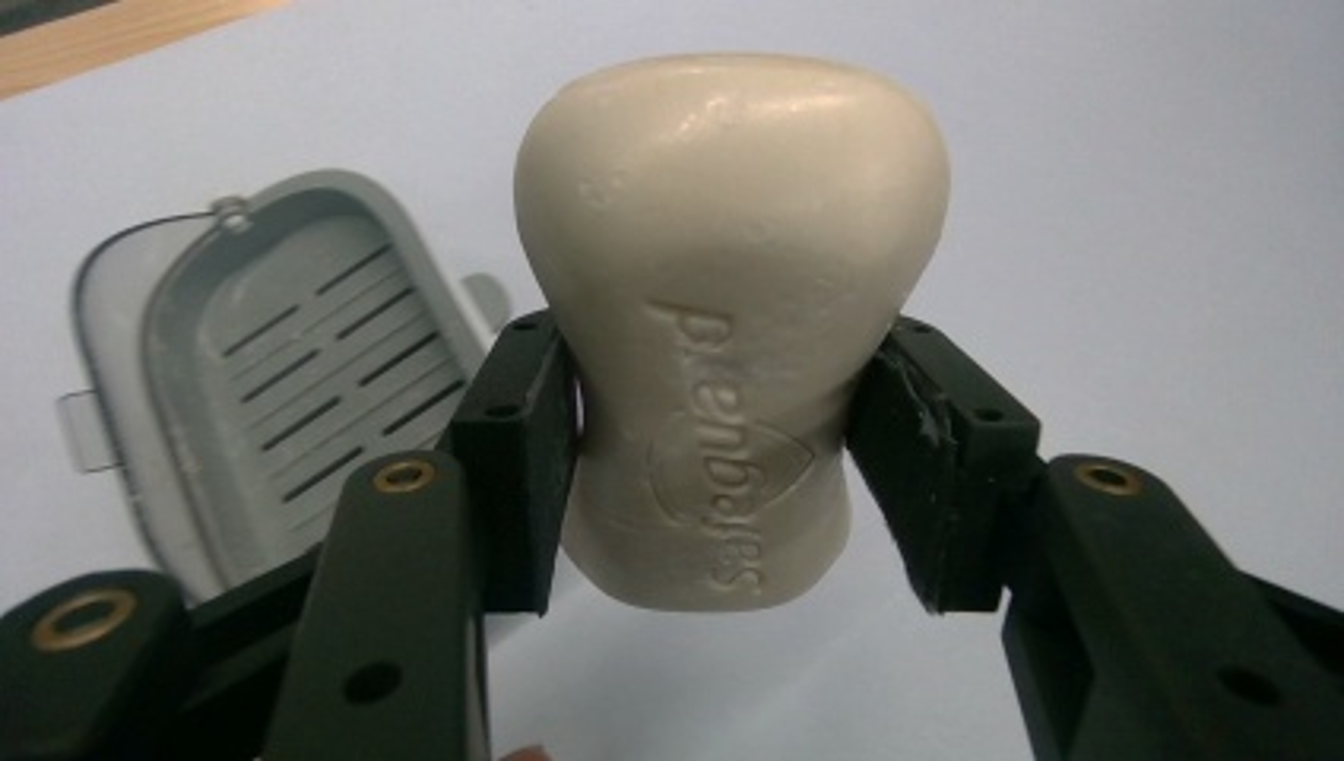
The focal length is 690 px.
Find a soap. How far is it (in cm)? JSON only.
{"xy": [730, 179], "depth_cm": 7.5}
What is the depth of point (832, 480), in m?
0.106
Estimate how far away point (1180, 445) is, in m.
0.238
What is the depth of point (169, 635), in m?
0.057
